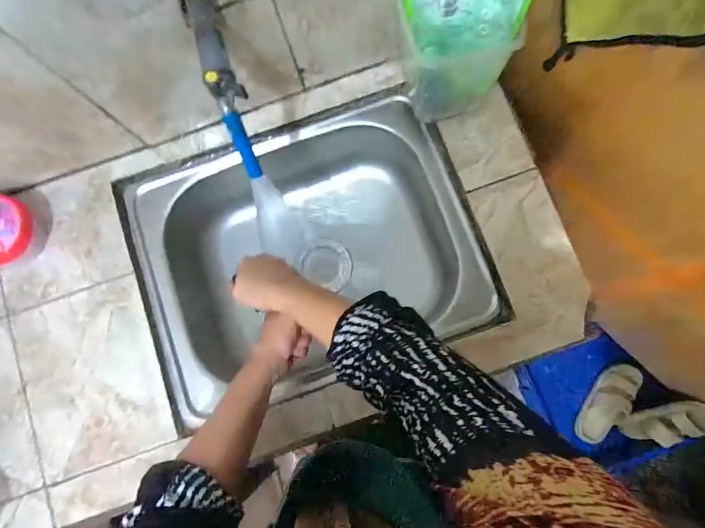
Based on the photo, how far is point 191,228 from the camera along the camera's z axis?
2.132ft

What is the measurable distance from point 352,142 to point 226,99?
0.322 m

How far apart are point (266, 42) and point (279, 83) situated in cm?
7.9

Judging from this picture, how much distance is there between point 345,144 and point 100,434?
586 millimetres

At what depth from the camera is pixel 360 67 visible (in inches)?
23.93

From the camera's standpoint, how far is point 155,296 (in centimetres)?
59.4

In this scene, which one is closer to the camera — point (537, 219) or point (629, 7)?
point (629, 7)

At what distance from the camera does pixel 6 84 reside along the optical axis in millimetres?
470

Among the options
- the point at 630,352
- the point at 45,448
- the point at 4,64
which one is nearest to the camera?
the point at 4,64

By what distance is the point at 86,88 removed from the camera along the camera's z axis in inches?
19.63

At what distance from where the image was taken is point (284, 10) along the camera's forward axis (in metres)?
0.478

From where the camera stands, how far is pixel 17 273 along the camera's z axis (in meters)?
0.601

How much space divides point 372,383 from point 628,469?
3.615 feet

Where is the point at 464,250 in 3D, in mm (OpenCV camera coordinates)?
(169, -18, 567)

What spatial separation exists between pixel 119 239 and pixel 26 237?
0.119 meters

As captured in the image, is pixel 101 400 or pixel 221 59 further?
pixel 101 400

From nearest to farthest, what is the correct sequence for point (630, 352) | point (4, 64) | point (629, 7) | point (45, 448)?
point (629, 7) → point (4, 64) → point (45, 448) → point (630, 352)

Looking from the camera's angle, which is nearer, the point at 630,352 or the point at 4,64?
the point at 4,64

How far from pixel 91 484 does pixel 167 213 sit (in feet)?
1.289

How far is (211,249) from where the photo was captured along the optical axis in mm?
677

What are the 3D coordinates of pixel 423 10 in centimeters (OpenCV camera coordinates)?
(9.1, -31.3, 49.9)

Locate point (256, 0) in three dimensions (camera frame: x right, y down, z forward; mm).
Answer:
(-104, -290, 459)

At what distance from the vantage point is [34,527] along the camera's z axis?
51.8cm
